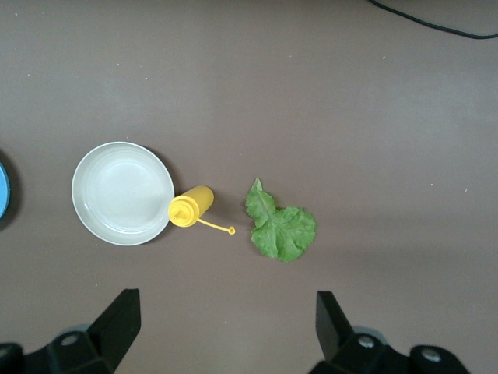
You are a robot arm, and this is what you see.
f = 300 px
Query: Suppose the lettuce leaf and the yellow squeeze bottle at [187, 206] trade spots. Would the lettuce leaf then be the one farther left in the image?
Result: yes
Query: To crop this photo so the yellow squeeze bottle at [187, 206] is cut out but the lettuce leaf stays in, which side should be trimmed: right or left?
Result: left
